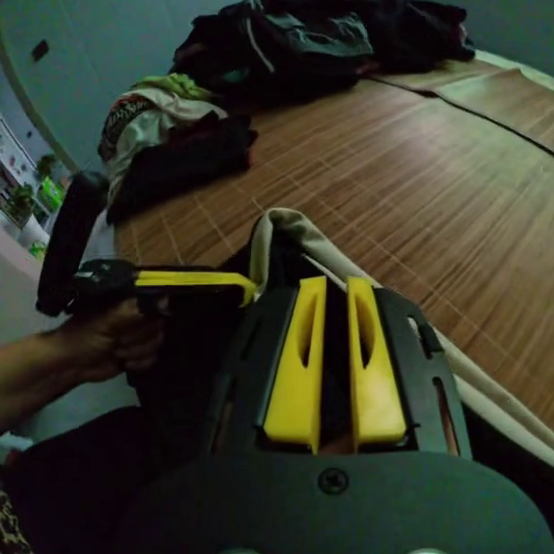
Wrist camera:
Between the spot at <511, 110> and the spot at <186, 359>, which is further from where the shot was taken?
the spot at <511, 110>

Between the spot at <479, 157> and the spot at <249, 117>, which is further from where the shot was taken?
the spot at <249, 117>

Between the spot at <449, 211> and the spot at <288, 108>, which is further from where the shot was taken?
the spot at <288, 108>

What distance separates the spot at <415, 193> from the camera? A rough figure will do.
275 millimeters

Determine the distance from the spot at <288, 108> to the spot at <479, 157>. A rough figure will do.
429 millimeters

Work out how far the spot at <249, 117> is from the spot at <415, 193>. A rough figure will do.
458 millimeters

